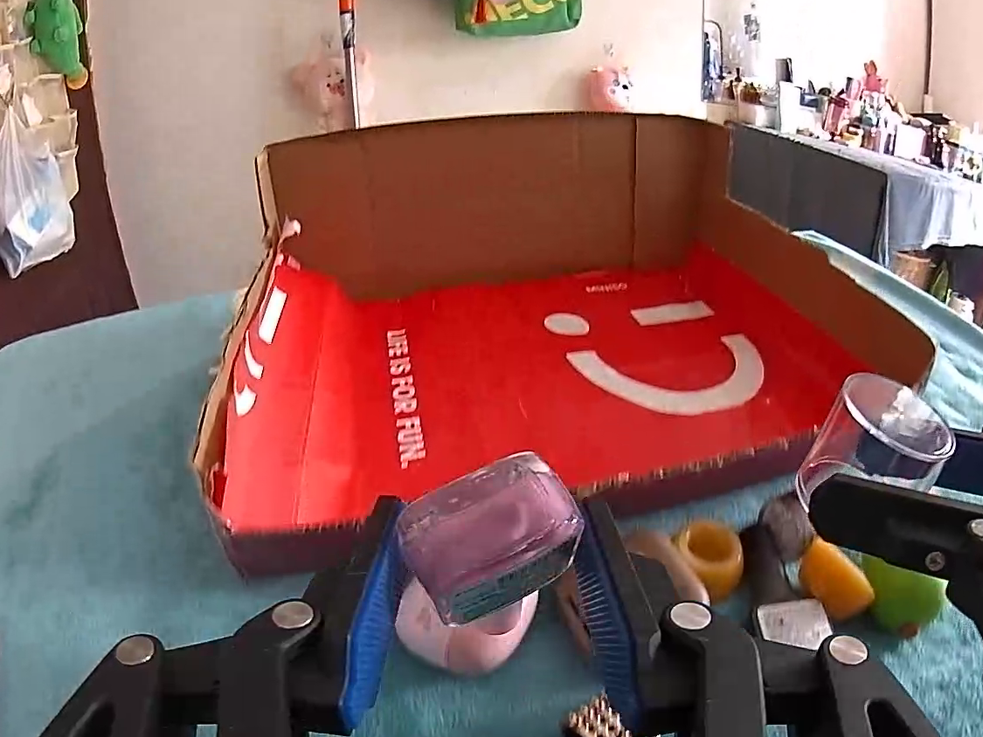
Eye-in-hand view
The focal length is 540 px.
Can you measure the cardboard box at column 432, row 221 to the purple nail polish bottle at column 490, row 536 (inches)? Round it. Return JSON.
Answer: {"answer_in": 13}
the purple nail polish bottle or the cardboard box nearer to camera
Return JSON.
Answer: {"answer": "purple nail polish bottle"}
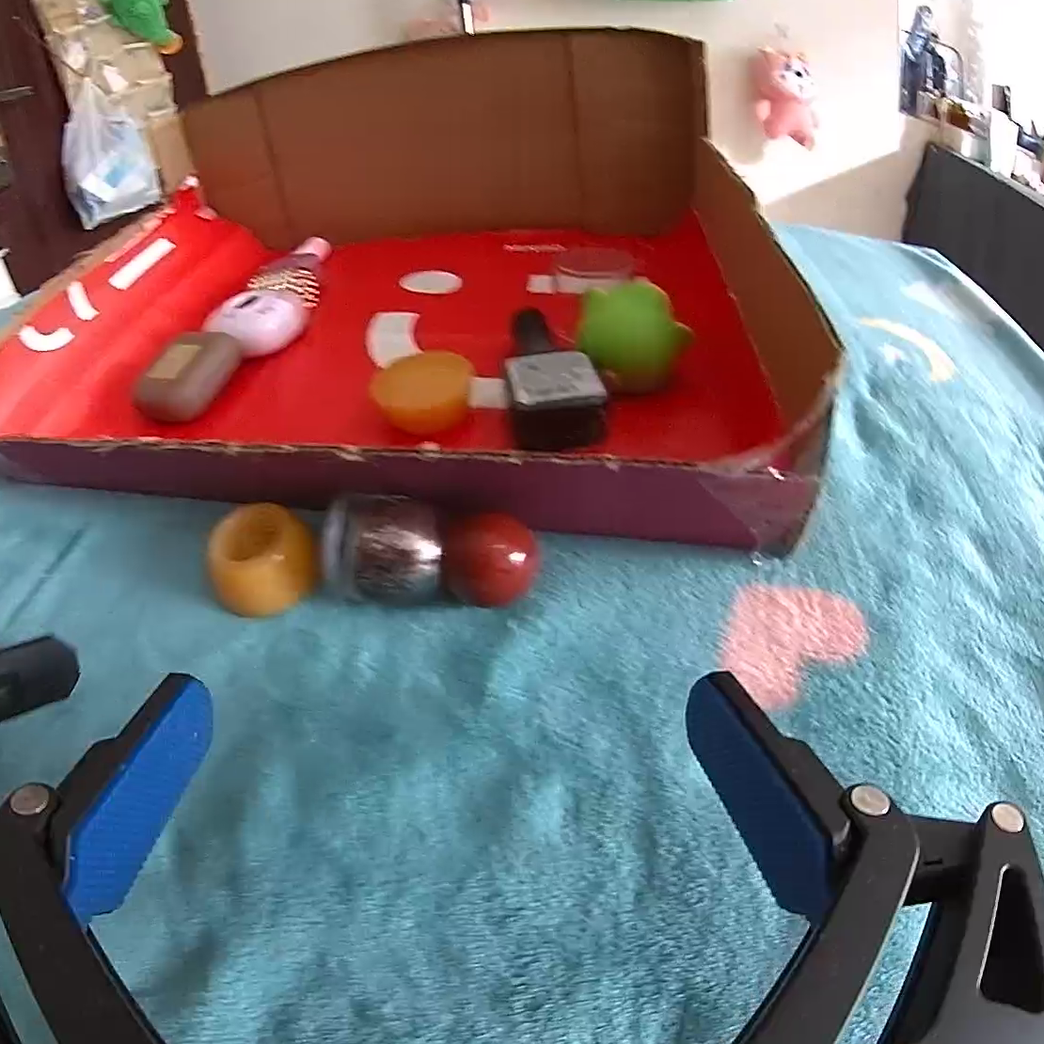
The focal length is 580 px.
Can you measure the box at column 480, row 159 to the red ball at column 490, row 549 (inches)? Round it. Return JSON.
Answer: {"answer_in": 11}
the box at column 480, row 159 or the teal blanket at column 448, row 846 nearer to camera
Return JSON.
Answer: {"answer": "teal blanket"}
